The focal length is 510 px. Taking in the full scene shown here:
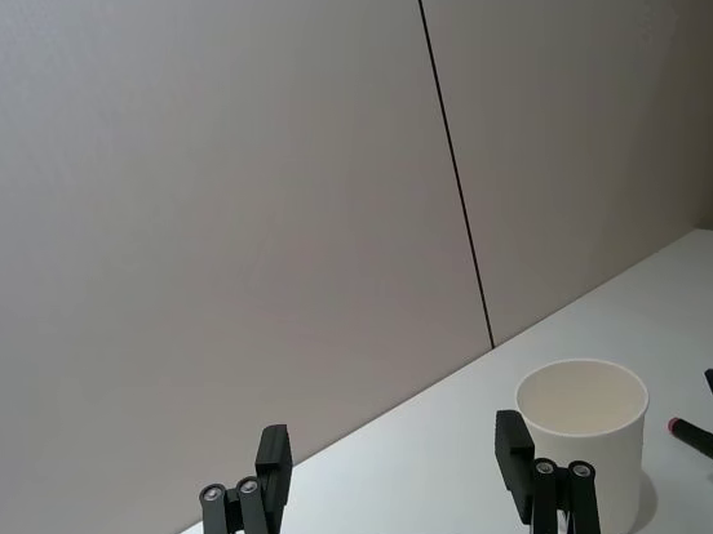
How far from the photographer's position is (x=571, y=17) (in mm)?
592

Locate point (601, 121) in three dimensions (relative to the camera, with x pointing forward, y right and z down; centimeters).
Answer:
(64.9, 31.9, -18.9)

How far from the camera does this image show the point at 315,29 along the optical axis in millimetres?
462

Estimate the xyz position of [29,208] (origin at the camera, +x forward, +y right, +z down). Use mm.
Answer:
(388, -247, -44)

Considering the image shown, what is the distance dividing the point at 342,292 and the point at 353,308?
0.023m

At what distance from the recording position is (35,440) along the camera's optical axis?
0.421m

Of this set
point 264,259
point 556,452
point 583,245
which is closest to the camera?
point 556,452

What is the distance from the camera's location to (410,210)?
1.785 feet

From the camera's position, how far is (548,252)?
0.651m

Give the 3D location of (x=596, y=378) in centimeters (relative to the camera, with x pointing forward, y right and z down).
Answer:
(37.9, 18.2, 8.5)

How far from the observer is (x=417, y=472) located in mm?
482

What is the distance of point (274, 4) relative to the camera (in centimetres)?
44.2

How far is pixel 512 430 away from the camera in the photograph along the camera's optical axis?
6.77 inches

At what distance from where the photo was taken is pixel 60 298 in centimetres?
41.0

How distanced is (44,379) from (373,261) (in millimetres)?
312

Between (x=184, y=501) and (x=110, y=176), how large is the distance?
310 mm

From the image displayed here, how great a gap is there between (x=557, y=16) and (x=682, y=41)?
0.243m

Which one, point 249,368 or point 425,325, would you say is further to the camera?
point 425,325

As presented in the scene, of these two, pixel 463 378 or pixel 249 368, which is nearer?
pixel 249 368

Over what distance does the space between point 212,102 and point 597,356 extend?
48.2cm

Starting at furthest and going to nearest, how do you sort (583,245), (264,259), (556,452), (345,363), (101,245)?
1. (583,245)
2. (345,363)
3. (264,259)
4. (101,245)
5. (556,452)

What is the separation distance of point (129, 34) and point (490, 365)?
49.4 centimetres

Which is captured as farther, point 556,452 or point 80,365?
point 80,365
